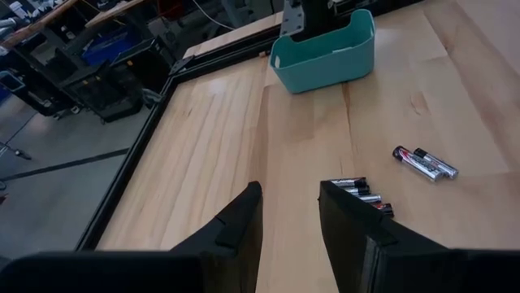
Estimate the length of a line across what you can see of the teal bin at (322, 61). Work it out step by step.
Actual span ≈ 13.7 cm
Opposite edges: (276, 73), (373, 38)
Apparent span = √((373 - 276)² + (73 - 38)²) = 103 px
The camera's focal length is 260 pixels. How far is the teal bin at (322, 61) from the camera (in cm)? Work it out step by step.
Depth = focal length × actual span / apparent span = 260 × 13.7 / 103 = 34.6 cm
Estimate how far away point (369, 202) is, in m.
0.262
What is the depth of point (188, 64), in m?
0.659
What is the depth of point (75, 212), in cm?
204.0
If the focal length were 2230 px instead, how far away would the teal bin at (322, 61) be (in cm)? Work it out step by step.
Depth = focal length × actual span / apparent span = 2230 × 13.7 / 103 = 296.6 cm
